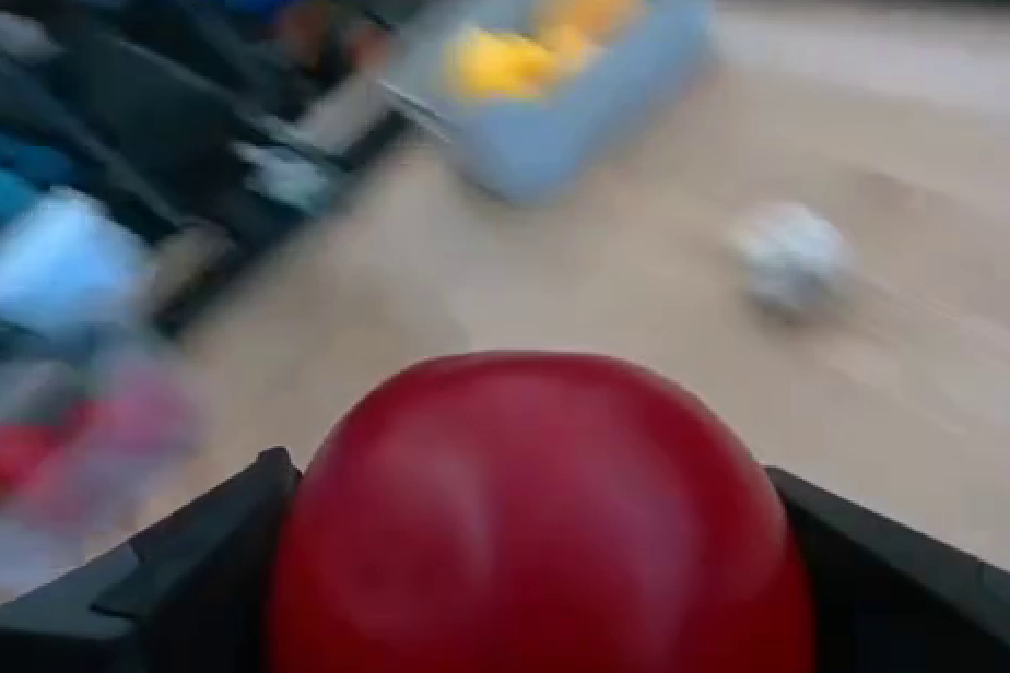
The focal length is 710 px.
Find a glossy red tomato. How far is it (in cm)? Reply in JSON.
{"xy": [541, 597], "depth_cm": 7.1}
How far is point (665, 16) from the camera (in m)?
0.431
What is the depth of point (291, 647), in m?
0.078
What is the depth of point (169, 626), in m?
0.066
